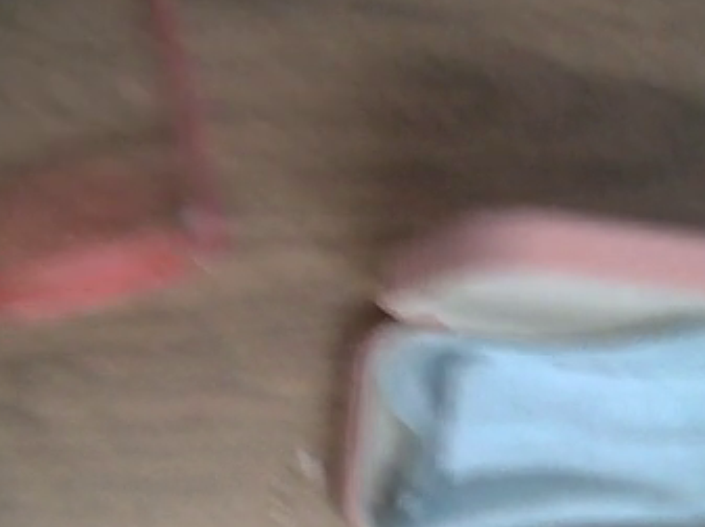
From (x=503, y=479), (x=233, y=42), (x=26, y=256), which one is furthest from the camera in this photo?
(x=503, y=479)

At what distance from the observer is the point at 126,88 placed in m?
0.231

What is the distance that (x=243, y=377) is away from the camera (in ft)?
0.799

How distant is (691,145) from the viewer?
0.300m

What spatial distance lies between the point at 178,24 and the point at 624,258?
0.448 ft

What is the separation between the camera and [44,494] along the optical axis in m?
0.223

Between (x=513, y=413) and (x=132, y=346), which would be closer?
(x=132, y=346)

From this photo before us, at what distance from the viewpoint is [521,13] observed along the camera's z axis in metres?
0.275

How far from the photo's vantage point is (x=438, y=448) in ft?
0.863

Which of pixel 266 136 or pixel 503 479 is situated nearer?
pixel 266 136

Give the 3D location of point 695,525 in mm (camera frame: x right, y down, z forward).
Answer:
(119, 92, 293)

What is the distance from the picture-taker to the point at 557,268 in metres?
0.187

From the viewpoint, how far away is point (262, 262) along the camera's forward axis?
0.805 feet

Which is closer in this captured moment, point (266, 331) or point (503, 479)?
point (266, 331)

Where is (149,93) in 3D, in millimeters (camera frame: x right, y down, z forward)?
(-58, -48, 233)

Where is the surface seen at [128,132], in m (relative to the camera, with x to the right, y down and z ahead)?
(-0.064, -0.037, 0.231)

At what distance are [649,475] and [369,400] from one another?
0.358 ft

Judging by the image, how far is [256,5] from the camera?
244 millimetres

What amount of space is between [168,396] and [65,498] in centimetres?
4.2

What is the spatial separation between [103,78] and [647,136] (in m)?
0.181

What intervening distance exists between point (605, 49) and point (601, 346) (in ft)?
0.322

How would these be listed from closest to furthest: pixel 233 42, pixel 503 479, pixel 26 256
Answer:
pixel 26 256, pixel 233 42, pixel 503 479

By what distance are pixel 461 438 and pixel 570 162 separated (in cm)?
9.8
